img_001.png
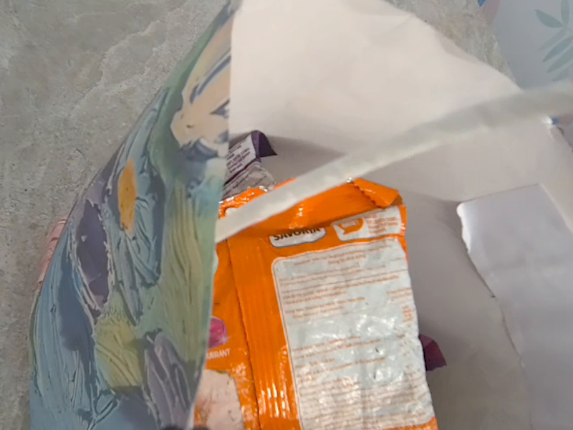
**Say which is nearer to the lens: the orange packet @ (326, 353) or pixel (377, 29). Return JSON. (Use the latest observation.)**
{"result": "pixel (377, 29)"}

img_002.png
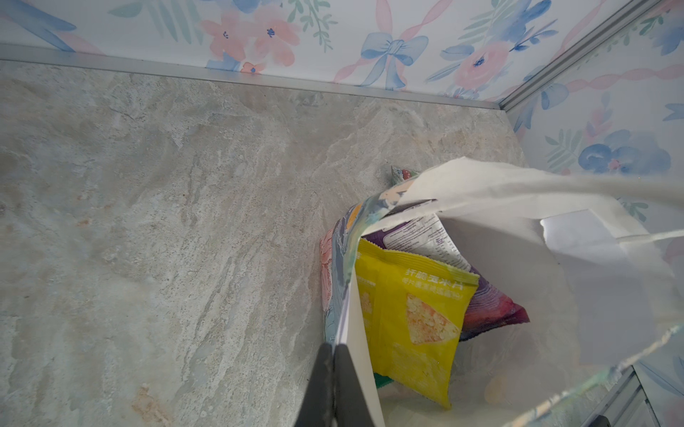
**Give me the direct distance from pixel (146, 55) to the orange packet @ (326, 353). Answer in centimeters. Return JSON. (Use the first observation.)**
{"result_cm": 31.5}

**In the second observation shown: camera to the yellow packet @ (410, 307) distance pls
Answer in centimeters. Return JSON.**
{"result_cm": 21.6}

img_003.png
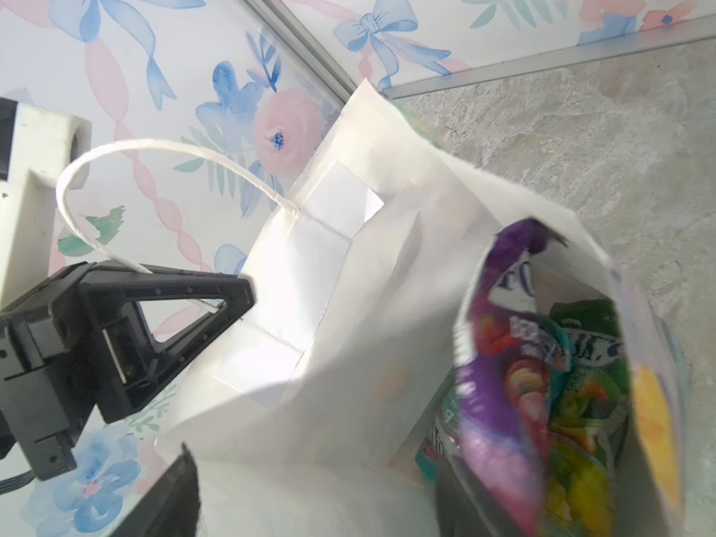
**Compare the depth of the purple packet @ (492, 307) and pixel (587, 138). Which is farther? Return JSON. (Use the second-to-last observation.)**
{"result": "pixel (587, 138)"}

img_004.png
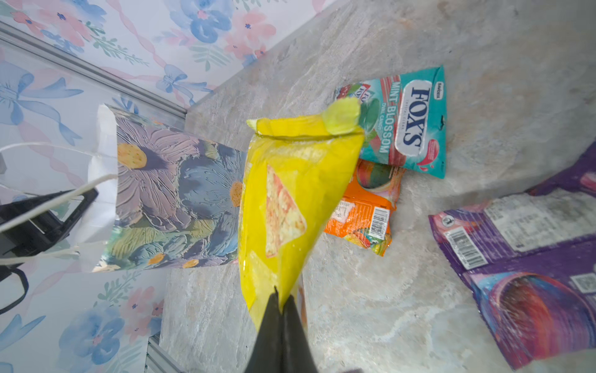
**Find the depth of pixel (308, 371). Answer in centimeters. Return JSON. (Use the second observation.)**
{"result_cm": 31.0}

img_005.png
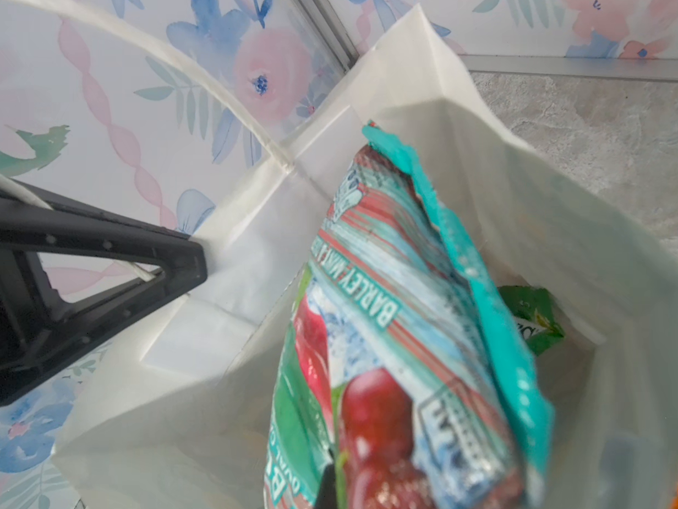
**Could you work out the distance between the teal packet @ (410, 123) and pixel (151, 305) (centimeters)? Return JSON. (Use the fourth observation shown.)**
{"result_cm": 83.5}

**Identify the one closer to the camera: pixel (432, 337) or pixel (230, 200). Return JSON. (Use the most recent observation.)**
{"result": "pixel (432, 337)"}

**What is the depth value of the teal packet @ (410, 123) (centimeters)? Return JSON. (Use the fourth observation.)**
{"result_cm": 25.1}

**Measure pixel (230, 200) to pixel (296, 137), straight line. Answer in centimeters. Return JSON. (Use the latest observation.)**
{"result_cm": 3.5}

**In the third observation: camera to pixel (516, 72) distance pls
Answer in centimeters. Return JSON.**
{"result_cm": 47.3}

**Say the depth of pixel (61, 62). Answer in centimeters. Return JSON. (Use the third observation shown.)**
{"result_cm": 39.9}

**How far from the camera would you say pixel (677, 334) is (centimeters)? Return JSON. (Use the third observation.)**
{"result_cm": 29.5}

